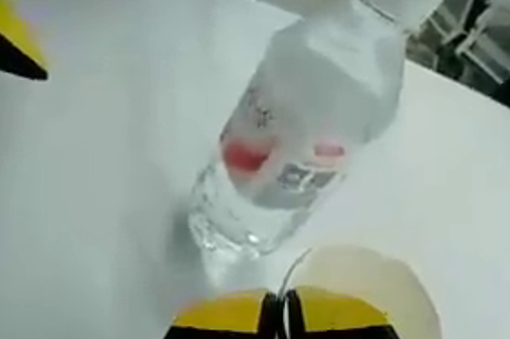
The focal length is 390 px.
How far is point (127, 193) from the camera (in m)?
0.213
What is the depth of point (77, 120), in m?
0.232
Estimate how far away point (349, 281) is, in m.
0.138
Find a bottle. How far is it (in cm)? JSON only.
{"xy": [322, 95], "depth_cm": 13.8}
